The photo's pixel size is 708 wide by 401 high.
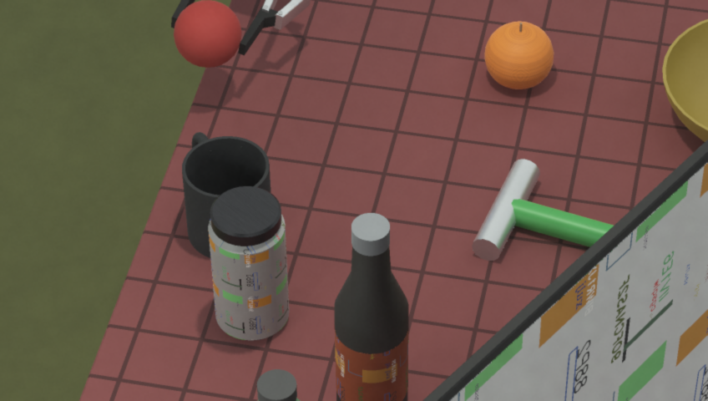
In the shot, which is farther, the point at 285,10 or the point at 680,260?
the point at 285,10

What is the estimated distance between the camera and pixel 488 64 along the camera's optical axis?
2149 mm

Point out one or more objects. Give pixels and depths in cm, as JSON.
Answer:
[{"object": "jar", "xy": [249, 263], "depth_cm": 187.0}]

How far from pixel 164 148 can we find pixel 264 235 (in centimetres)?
122.7

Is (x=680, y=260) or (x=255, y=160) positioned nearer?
(x=680, y=260)

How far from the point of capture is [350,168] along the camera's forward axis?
82.54 inches

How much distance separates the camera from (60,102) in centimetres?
313.2

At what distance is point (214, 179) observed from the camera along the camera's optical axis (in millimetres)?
2042

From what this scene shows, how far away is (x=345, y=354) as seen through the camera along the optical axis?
70.81 inches

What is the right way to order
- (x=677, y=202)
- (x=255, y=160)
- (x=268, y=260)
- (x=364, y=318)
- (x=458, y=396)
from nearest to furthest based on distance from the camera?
(x=458, y=396), (x=677, y=202), (x=364, y=318), (x=268, y=260), (x=255, y=160)

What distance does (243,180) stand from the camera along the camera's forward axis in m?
2.044

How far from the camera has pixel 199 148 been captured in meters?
2.003

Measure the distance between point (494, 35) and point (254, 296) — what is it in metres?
0.410

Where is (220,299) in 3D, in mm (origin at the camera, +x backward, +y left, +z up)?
(-1919, 115, -85)

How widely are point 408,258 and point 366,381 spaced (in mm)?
229

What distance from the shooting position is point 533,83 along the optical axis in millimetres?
2145

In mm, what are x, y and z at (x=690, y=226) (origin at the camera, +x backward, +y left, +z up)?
(-1501, -227, -18)

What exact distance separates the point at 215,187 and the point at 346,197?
0.400 ft
